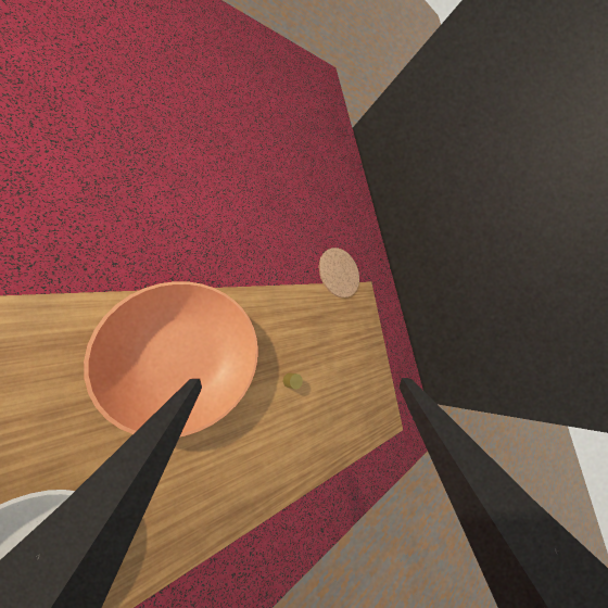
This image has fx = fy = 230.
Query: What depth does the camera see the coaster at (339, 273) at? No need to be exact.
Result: Around 43 cm.
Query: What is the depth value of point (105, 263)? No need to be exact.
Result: Around 25 cm.
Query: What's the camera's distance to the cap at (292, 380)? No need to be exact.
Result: Around 32 cm.
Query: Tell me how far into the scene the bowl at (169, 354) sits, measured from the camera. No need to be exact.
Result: Around 26 cm.
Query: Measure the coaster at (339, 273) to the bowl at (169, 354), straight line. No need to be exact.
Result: Around 30 cm.
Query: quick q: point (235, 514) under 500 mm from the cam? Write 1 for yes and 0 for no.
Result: 1
